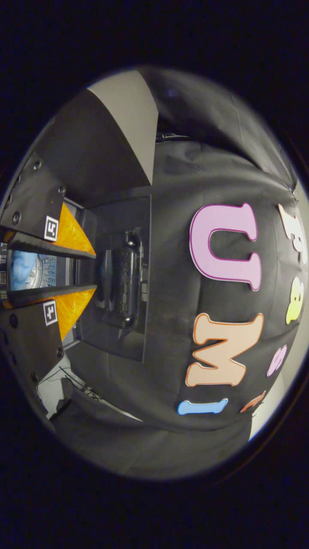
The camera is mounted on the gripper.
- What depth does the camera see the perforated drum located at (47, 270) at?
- 9.2 in
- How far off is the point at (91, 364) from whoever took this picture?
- 22.8 in
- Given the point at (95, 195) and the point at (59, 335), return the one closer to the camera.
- the point at (59, 335)
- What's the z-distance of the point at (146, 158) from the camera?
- 7.7 in
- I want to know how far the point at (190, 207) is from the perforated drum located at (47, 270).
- 20.3 in
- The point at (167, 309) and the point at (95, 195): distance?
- 15.9 in
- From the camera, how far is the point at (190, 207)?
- 16.7 in
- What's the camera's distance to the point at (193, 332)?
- 15.9 in
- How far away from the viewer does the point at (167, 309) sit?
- 17.3 in
